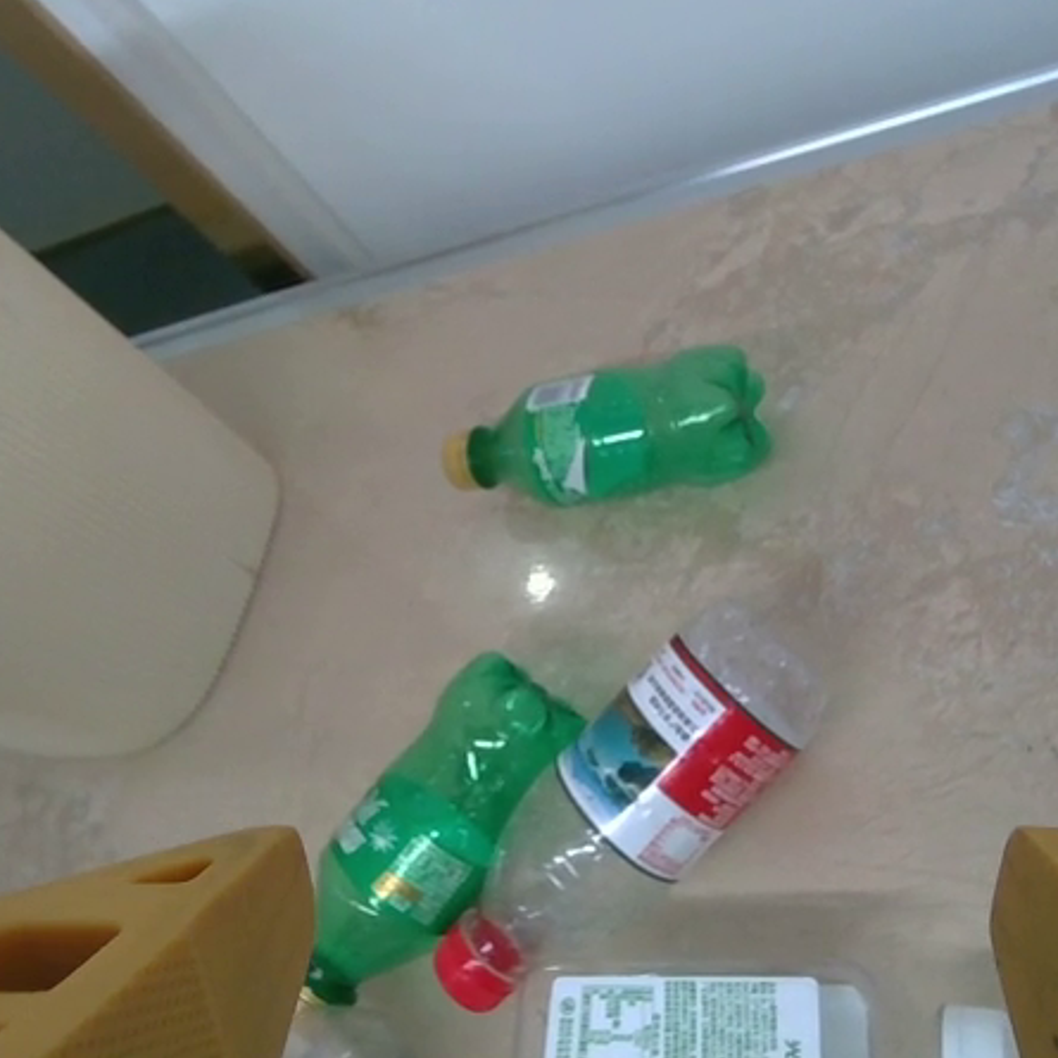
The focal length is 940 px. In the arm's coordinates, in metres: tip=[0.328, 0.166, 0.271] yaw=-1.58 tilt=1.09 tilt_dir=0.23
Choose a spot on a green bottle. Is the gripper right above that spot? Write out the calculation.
Green bottle: pixel (628, 431)
Going straight down, the gripper lands at: (979, 1043)
Gap right in the image ≈ -0.104 m
Gap up in the image ≈ 0.239 m
Image right, in the arm's axes = (cos(yaw), sin(yaw)) = (cos(-1.58), sin(-1.58)) = (-0.009, -1.000)
Image up, in the arm's axes = (-sin(yaw), cos(yaw)) = (1.000, -0.009)
Move = gap right × image right + gap up × image up = -0.104 × (-0.009, -1.000) + 0.239 × (1.000, -0.009) = (0.240, 0.102) m
Target = tip + move = (0.328, 0.166) + (0.240, 0.102) = (0.568, 0.268) m
Length of the move = √(0.240² + 0.102²) = 0.261 m
Lined up (within 0.02 m)? 0.261 ≥ 0.02, so no
